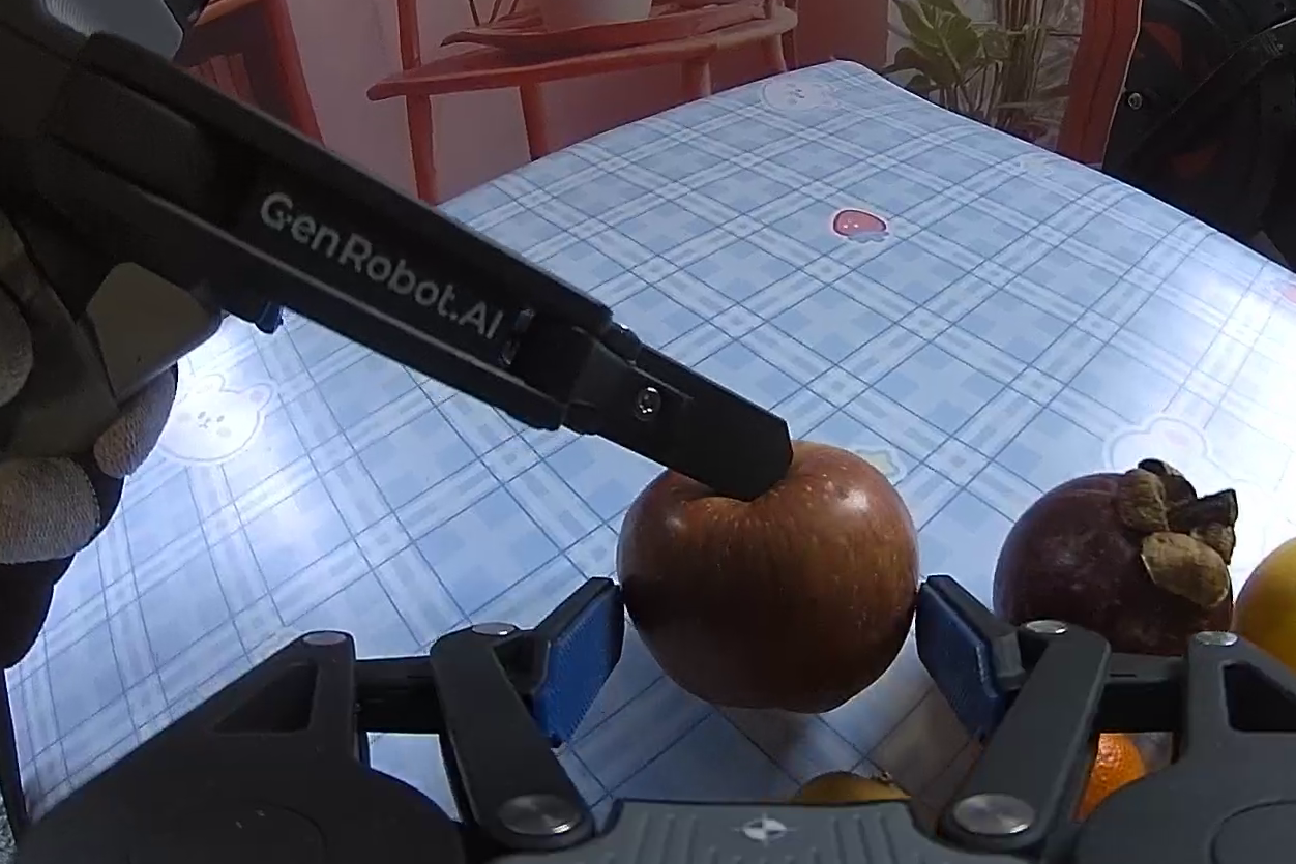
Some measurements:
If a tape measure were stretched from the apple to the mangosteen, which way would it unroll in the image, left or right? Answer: Right.
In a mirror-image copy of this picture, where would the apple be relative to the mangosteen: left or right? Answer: Right.
